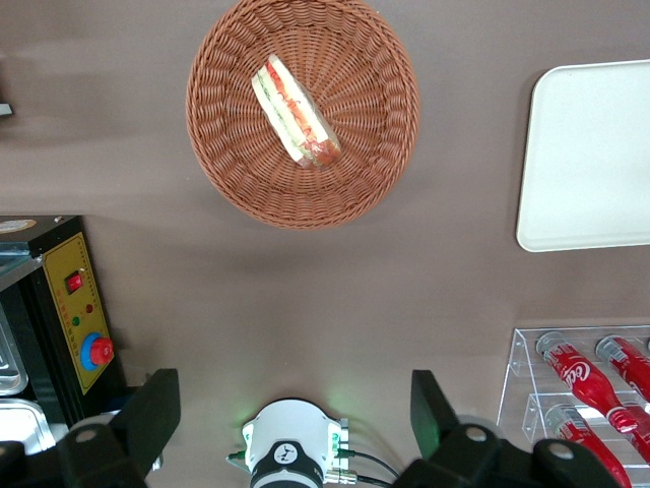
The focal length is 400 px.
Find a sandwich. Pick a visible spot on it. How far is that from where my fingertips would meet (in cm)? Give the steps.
Where the fingertips would meet: at (298, 375), depth: about 16.3 cm
Sandwich: at (293, 113), depth: about 44.9 cm
Forward = object depth - fingertip depth = 44.9 - 16.3 = 28.6 cm
Right of the fingertips: about -2.8 cm
Down from the fingertips: about -20.7 cm
Distance = sqrt(forward^2 + right^2 + down^2) = sqrt(28.6^2 + (-2.8)^2 + (-20.7)^2) = 35.4 cm
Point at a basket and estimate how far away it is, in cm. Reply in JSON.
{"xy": [350, 187], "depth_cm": 56.1}
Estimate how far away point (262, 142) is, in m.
0.55
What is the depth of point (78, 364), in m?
0.58
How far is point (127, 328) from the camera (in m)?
0.68
